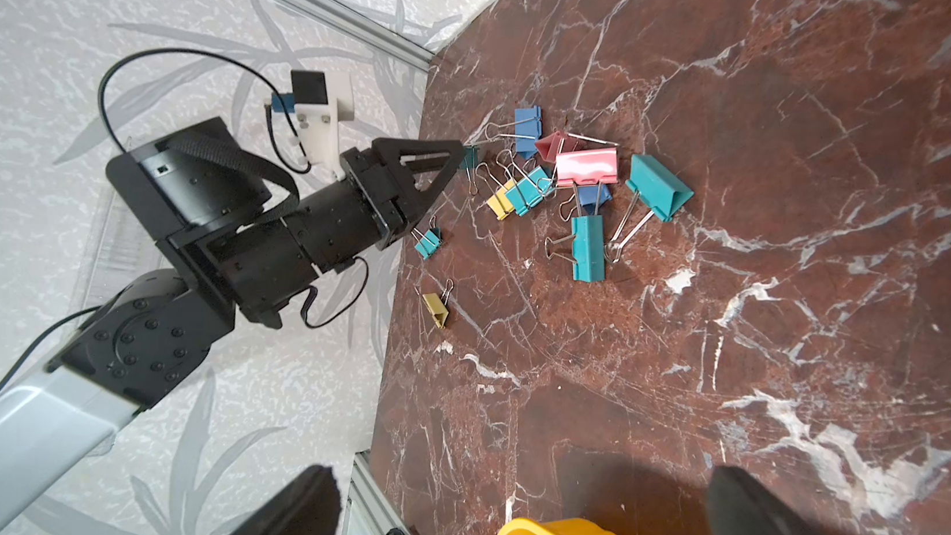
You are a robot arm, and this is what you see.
In this image, the pink clip at (585, 168) sits on the gripper's right.
In this image, the depth of the pink clip at (585, 168) is roughly 12.9 inches.
The end-effector-frame vertical offset from the gripper line to the pink clip at (585, 168) comes out to 0.2 inches up.
